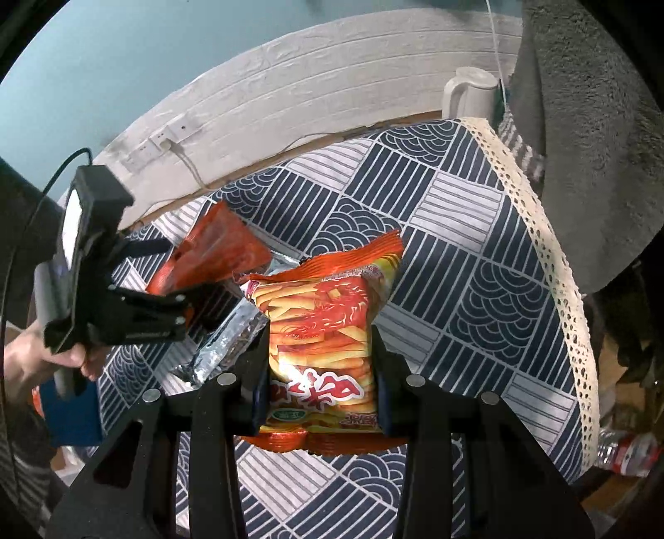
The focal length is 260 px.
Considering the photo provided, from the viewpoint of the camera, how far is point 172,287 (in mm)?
235

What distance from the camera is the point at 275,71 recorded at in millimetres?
532

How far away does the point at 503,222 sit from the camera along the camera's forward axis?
18.6 centimetres

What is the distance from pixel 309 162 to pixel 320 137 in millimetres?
599

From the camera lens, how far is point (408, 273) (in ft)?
0.704

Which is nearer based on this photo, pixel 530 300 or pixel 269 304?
pixel 269 304

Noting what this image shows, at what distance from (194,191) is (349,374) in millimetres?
1017

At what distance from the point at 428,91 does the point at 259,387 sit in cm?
88.0

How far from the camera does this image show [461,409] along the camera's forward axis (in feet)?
0.211

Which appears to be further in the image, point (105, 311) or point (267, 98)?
point (267, 98)

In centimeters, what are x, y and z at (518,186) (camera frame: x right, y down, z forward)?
(19.0, -7.9, 18.3)

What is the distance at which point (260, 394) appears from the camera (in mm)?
74

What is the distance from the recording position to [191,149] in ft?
2.350

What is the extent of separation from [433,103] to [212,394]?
0.920m

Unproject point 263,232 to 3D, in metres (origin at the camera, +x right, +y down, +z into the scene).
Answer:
(-0.061, -0.038, 0.268)

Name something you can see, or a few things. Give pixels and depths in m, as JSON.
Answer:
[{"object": "orange packet", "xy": [215, 252], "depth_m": 0.247}]

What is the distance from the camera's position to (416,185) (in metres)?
0.236

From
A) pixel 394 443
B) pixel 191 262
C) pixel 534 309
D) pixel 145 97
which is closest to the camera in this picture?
pixel 394 443
